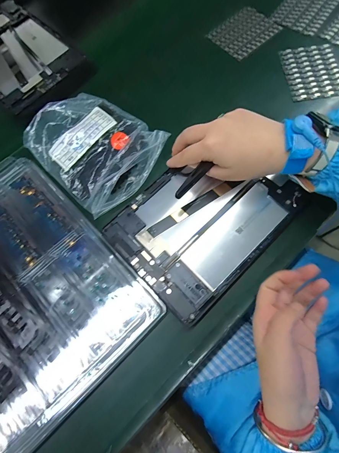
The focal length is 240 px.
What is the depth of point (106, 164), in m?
0.308
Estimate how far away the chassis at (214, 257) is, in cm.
28.9
